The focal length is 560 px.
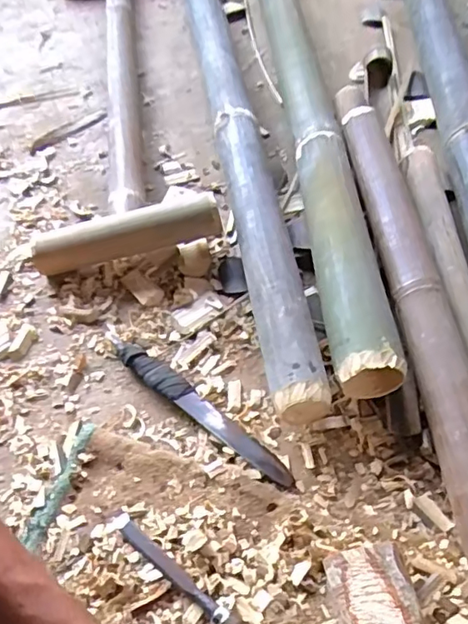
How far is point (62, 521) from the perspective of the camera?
0.544m

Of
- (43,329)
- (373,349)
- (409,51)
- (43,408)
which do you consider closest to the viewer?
(373,349)

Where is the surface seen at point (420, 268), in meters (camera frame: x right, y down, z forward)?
(0.211, -0.044, 0.658)

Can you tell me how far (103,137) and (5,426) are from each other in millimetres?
512

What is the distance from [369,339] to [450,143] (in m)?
0.381

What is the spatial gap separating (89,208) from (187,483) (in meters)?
0.454

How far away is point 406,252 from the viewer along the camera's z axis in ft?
2.218

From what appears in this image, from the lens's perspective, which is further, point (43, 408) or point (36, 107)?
point (36, 107)

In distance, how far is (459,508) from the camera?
20.24 inches

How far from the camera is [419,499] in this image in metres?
0.561

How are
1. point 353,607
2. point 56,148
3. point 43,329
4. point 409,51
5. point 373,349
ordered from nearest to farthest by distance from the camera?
point 353,607
point 373,349
point 43,329
point 56,148
point 409,51

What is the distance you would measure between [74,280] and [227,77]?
15.35 inches

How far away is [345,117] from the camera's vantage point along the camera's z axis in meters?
0.829

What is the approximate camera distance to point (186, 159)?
35.05 inches

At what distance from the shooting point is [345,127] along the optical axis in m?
0.823

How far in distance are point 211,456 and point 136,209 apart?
0.337 metres

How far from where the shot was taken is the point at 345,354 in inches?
23.11

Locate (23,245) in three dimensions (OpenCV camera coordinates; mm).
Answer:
(-290, -87, 776)

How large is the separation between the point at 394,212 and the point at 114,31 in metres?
0.636

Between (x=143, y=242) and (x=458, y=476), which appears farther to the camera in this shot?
(x=143, y=242)

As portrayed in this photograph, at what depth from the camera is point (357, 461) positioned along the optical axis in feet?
1.949

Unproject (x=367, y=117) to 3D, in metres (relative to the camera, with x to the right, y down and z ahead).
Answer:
(0.178, -0.254, 0.799)

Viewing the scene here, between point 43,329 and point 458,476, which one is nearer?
point 458,476
